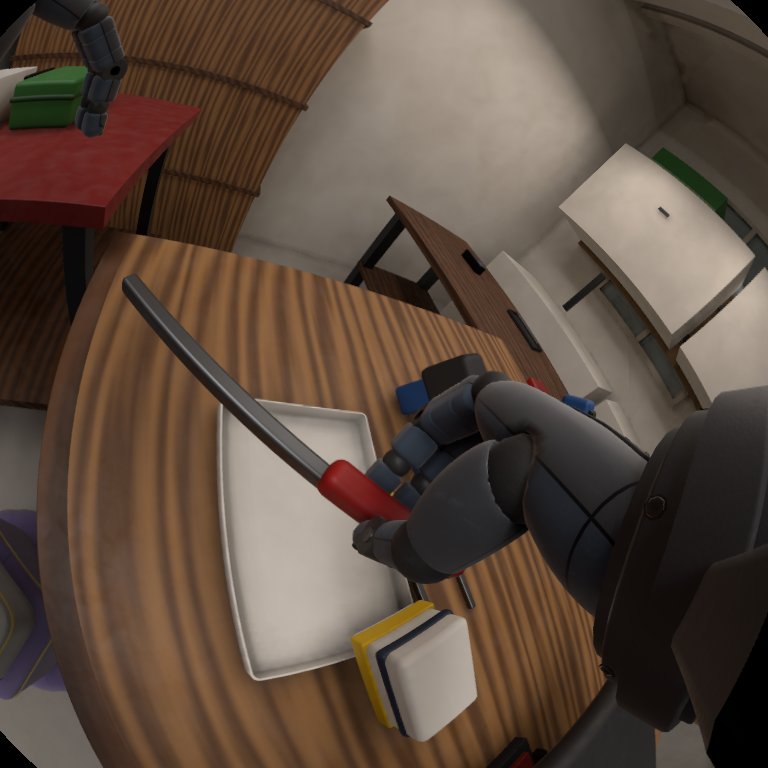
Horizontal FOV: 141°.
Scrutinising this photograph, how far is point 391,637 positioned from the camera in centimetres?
22.0

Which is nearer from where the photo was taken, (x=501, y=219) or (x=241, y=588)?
(x=241, y=588)

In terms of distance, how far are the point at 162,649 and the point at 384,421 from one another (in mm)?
429

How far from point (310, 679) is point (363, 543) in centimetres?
26.6

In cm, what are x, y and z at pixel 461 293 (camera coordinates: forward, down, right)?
(130.5, -39.8, 34.1)

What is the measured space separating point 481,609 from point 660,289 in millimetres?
2271

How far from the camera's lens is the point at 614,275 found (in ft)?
7.030

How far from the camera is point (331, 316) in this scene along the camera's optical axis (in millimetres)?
561

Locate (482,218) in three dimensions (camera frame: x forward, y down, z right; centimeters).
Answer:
(244.7, -149.3, 88.9)

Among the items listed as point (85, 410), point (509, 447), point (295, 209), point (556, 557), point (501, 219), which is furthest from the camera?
point (501, 219)

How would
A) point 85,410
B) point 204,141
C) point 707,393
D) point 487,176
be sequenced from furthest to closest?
point 487,176 > point 707,393 > point 204,141 > point 85,410

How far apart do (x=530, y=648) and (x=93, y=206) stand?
98.1cm

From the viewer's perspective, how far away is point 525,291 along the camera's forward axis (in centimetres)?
222.6

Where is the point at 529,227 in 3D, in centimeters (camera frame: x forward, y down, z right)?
(265.3, -158.8, 147.6)

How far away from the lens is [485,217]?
2.443 meters

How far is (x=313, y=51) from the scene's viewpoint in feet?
2.649

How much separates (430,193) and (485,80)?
40.49 inches

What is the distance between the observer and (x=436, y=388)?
18.13 inches

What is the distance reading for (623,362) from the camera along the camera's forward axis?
85.25 inches

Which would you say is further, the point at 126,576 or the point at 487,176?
the point at 487,176

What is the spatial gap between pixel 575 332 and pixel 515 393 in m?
3.067

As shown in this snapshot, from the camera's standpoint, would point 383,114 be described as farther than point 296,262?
No

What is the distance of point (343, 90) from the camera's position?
4.137 feet
